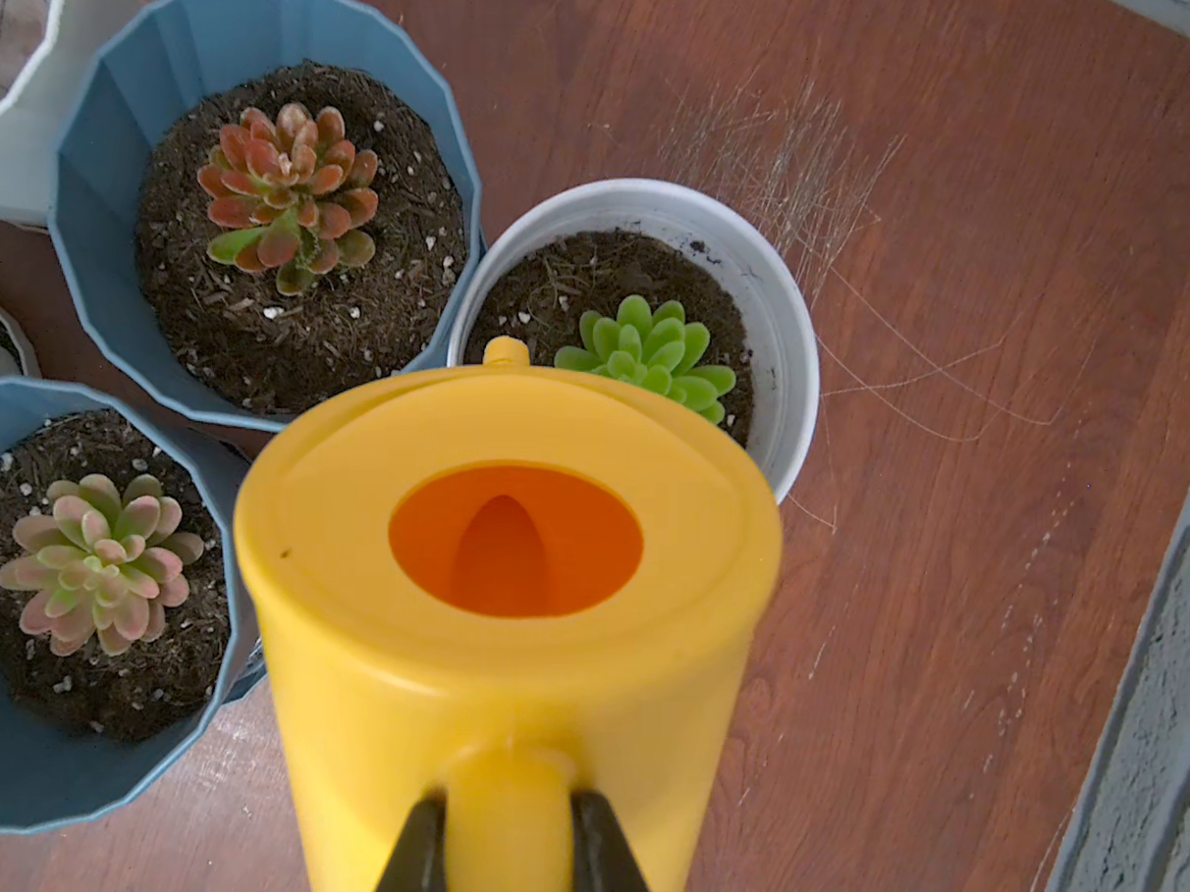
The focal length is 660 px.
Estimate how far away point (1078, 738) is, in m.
0.380
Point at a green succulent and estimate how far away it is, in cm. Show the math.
Position in the image: (645, 348)
Opposite edges: (579, 321), (735, 376)
Apparent span = √((735 − 579)² + (376 − 321)²) = 165 px
Physical span ≈ 6.0 cm
Distance = focal length × physical span / apparent span = 660 × 6.0 / 165 = 24.0 cm
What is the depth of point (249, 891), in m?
0.346
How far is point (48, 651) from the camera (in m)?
0.261
